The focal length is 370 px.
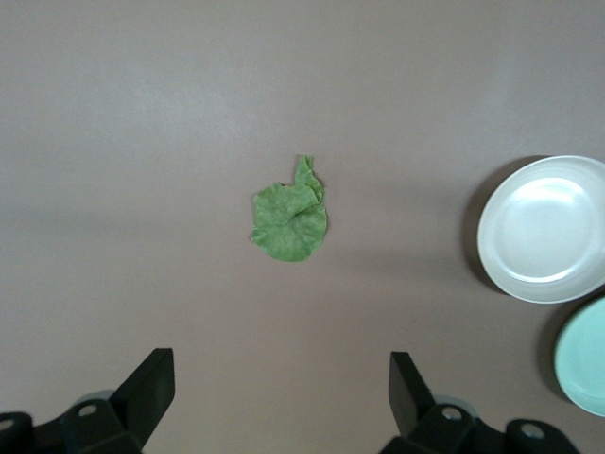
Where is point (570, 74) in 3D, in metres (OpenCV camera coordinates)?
(0.333, -0.197, 0.456)

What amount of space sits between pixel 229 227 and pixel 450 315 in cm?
34.2

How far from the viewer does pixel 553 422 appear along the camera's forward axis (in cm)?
56.0

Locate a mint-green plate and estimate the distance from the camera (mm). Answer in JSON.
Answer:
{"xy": [586, 354], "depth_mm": 525}

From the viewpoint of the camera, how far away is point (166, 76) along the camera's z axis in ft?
1.552

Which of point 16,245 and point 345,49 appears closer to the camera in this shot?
point 345,49

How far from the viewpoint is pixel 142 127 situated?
1.600ft

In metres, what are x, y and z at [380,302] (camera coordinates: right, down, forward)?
(0.108, 0.103, 0.529)

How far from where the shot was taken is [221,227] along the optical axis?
20.24 inches

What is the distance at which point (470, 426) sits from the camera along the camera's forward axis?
0.100 m

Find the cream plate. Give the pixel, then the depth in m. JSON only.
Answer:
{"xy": [544, 230], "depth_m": 0.490}

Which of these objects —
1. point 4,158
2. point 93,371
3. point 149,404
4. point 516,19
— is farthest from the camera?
point 93,371

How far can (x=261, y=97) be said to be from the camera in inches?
18.71

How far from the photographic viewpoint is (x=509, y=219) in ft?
1.602

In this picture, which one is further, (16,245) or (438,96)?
(16,245)

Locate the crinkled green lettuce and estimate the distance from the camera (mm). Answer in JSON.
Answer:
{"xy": [290, 214], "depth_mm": 489}

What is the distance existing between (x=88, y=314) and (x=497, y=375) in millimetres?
624

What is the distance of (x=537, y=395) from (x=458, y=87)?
0.470m

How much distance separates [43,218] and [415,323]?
556 mm

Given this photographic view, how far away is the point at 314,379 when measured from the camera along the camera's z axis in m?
0.559
